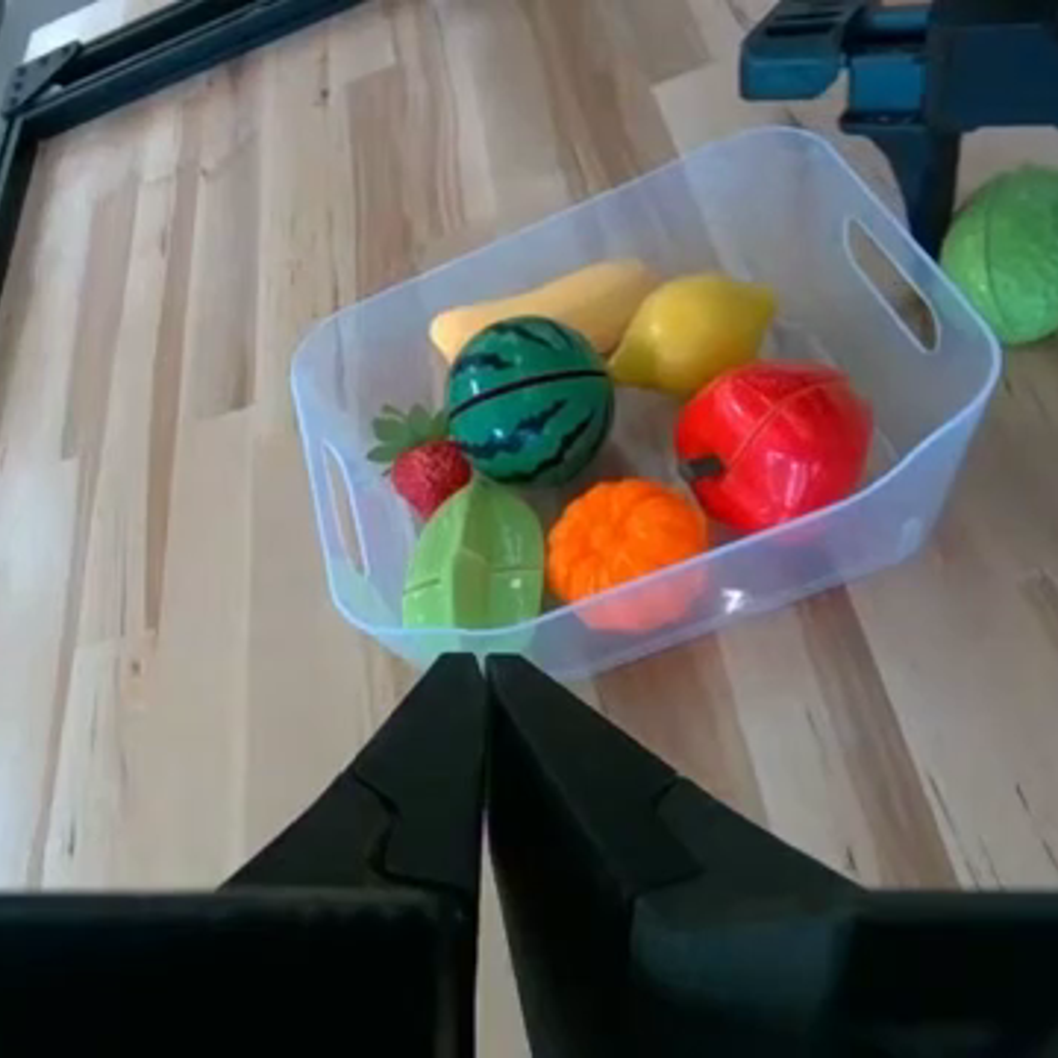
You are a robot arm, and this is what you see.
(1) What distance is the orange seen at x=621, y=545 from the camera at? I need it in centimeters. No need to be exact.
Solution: 31cm or so.
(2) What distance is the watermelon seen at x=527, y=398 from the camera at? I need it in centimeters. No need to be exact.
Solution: 33cm or so.
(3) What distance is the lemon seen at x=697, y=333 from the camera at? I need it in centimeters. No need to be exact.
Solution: 34cm or so.
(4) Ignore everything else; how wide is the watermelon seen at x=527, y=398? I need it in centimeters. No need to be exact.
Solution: Somewhere near 6cm.
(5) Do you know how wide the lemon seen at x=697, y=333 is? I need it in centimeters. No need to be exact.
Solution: I'd estimate 5cm.
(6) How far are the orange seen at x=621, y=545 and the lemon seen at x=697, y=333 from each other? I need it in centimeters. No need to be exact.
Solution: I get 9cm.
